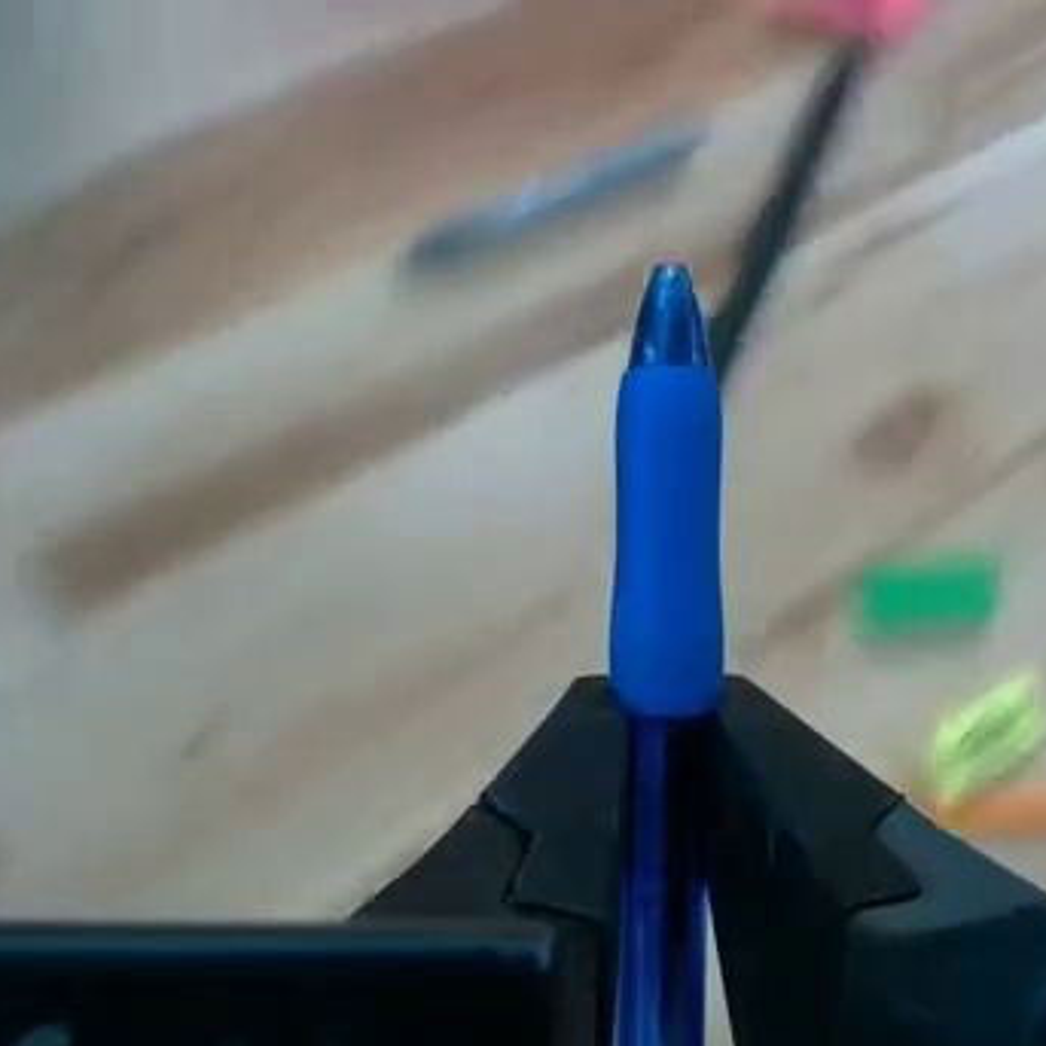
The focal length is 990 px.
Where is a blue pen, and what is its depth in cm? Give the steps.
Pixel: (669, 626)
Opposite edges: (611, 681), (721, 681)
Size in the image = 721 - 611 = 110 px
Actual size ≈ 1.0 cm
Distance from the camera = focal length × actual size / size in the image = 990 × 1.0 / 110 = 9.0 cm
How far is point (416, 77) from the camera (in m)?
0.24
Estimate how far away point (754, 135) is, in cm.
27.9
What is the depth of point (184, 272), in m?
0.23
